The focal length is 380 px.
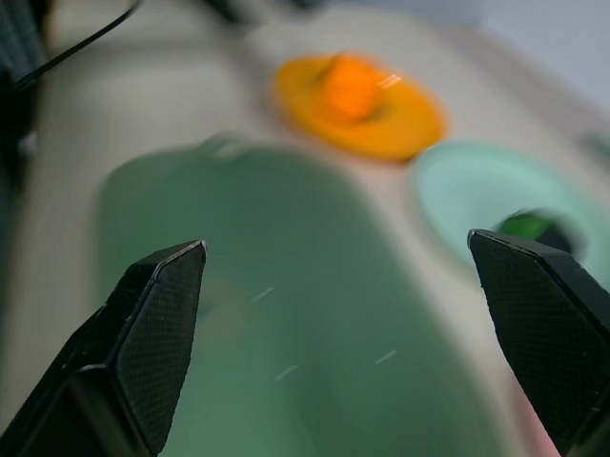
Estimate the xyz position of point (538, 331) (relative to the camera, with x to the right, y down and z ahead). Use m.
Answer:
(0.046, 0.020, 0.072)

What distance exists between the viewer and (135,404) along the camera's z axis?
6.0 cm

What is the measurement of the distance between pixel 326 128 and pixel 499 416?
0.903 feet

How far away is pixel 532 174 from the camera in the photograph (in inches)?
15.29

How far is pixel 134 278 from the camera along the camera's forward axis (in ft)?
0.237

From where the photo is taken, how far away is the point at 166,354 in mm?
72

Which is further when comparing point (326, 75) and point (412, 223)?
point (326, 75)

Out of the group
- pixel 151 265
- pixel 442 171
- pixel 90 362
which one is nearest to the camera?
pixel 90 362

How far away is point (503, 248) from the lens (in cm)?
8.5

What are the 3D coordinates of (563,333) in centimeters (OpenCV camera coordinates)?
(4.6, 1.9, 6.5)

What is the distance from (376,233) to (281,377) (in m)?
0.140

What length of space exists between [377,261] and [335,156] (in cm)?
12.3

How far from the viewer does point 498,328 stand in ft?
0.284

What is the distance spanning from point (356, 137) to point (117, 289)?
33.6 centimetres

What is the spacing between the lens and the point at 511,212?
1.147ft

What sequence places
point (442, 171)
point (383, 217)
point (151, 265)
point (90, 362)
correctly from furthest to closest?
point (442, 171)
point (383, 217)
point (151, 265)
point (90, 362)

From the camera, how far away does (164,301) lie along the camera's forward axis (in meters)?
0.073

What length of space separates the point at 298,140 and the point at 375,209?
10.4 centimetres

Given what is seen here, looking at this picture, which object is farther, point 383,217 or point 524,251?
point 383,217

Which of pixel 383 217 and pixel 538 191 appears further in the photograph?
pixel 538 191

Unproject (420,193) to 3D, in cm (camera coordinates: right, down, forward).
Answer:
(10.9, -3.0, 34.0)

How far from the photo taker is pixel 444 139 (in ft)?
1.384
